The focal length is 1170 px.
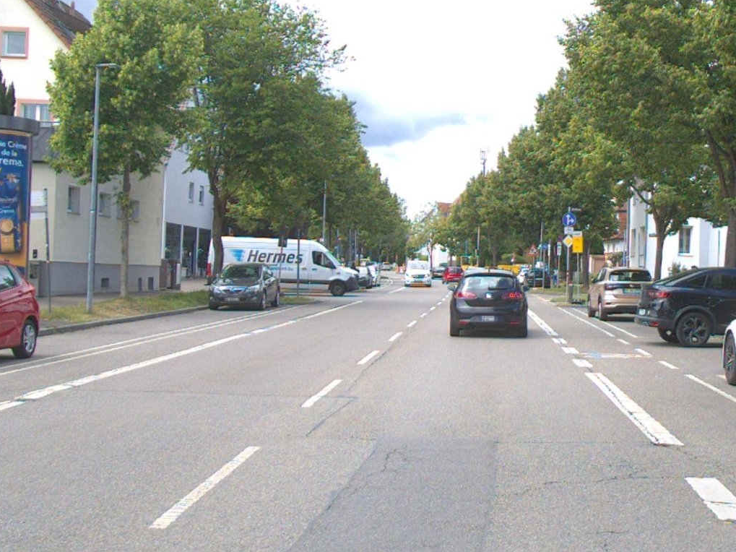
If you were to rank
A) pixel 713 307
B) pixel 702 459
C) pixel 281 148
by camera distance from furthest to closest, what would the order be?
pixel 281 148
pixel 713 307
pixel 702 459

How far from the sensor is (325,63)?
4719cm

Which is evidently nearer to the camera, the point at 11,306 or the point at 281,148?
the point at 11,306

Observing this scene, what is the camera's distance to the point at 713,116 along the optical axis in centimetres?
2727

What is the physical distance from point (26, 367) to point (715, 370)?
10.2 metres

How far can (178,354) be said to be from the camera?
65.5 feet

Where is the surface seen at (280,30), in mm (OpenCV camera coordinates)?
(-3184, -8597, 43438)

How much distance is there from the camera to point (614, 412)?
1213 centimetres

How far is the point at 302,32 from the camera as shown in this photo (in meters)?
47.0

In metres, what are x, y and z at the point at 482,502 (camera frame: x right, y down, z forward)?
(0.74, 1.41, 7.60)

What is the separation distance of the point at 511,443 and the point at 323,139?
1449 inches

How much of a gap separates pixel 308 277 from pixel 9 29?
1968 cm

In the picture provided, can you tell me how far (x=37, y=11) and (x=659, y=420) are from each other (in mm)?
35106

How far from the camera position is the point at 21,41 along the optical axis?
4378 cm

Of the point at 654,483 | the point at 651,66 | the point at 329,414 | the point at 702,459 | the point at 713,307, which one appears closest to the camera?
the point at 654,483

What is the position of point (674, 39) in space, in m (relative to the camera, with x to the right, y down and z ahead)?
(7.75, -5.72, 28.89)

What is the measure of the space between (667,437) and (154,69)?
2533 cm

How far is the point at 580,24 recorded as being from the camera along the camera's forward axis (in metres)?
30.7

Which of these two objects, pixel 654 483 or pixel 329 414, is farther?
pixel 329 414

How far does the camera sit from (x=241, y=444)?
10135 mm

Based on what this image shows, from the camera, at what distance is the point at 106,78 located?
33.0m

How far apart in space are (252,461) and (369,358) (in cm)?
1024

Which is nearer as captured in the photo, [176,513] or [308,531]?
[308,531]
